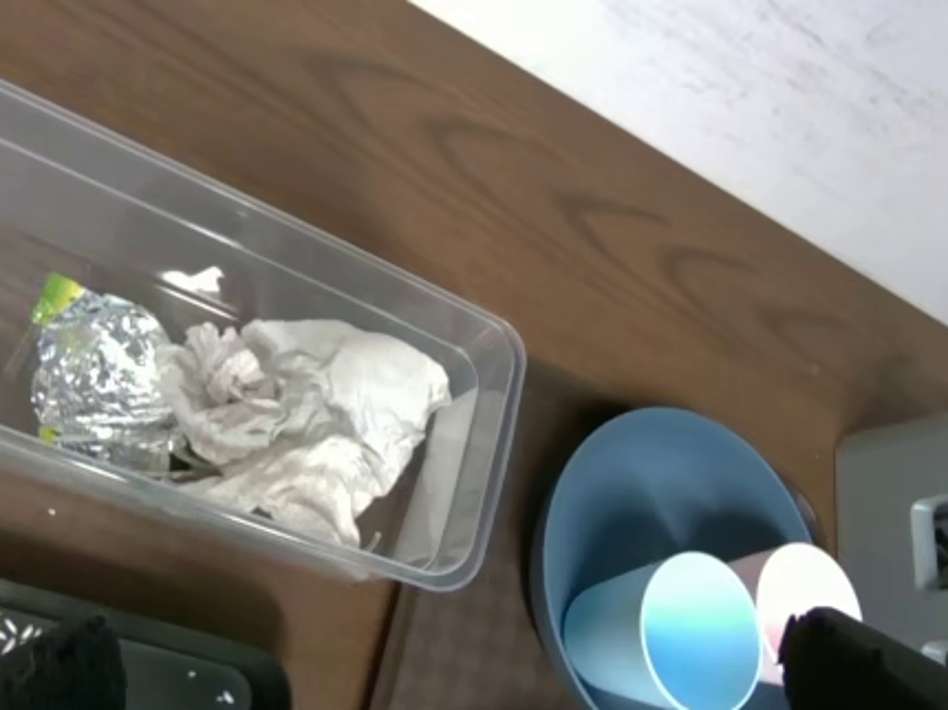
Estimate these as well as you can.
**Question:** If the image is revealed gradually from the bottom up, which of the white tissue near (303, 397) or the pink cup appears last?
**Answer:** the white tissue

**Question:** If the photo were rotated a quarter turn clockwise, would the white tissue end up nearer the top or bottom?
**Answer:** top

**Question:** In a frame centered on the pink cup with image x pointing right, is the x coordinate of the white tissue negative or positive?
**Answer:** negative

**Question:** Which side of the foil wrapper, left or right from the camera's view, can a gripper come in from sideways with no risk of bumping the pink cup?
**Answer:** left

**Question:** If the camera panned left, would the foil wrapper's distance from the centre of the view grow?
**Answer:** no

